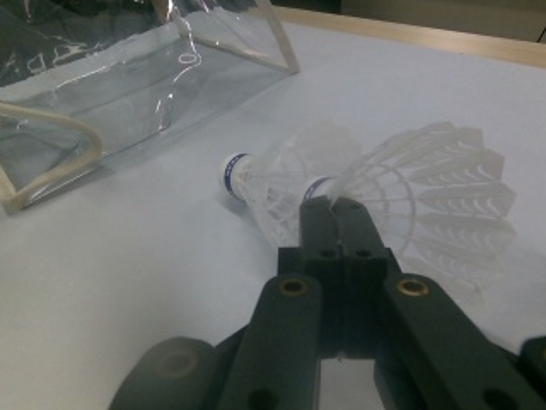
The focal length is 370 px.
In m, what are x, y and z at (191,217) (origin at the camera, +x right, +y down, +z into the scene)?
(-0.045, 0.007, 0.212)

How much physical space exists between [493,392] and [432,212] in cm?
9.0

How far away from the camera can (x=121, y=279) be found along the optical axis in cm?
18.8

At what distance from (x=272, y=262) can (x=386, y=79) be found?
7.81 inches

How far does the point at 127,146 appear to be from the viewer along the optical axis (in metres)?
0.266

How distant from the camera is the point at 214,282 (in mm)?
175

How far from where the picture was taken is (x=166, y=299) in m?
0.173

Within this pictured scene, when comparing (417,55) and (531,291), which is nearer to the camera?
(531,291)

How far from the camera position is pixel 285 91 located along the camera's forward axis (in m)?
0.308

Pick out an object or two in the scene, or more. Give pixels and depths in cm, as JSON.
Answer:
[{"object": "shuttlecock", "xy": [412, 200], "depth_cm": 12.9}]

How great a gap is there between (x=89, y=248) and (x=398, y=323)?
18.9cm

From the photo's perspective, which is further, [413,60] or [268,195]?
[413,60]

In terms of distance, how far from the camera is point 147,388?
1.99 inches

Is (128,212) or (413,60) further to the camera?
(413,60)

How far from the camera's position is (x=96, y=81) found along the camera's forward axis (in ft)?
1.277

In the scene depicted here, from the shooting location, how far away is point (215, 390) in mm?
53

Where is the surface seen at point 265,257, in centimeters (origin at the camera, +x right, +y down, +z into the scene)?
(-0.3, 2.5, 18.0)
